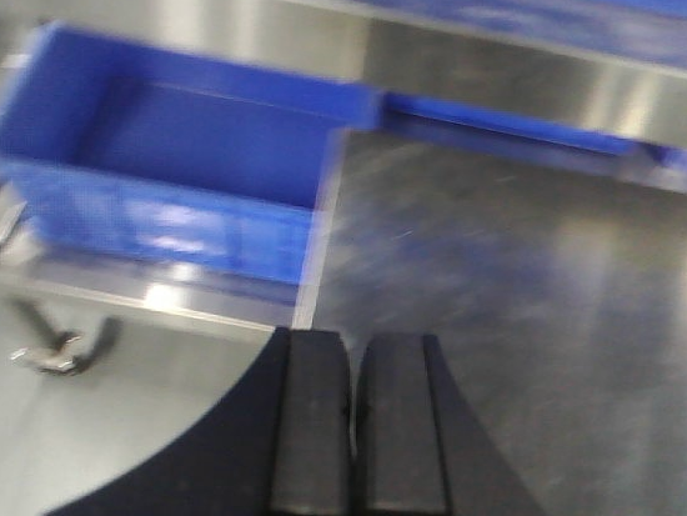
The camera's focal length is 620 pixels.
The spot at pixel <360, 515> is how far from the camera?

Roughly 3.2 inches from the viewpoint.

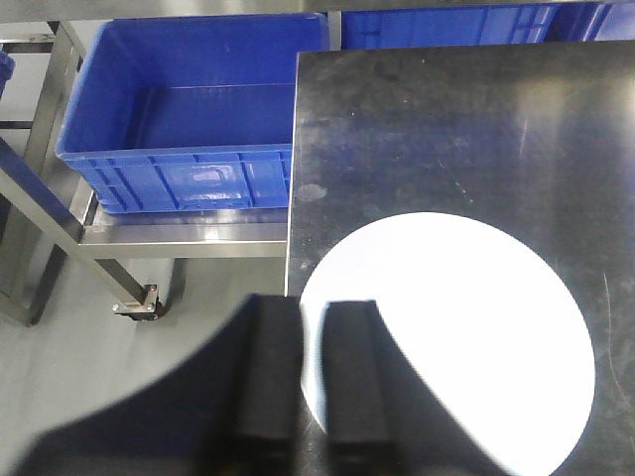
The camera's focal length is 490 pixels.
The spot at pixel <532, 251> is how far from the camera?

Roughly 14.3 inches from the viewpoint.

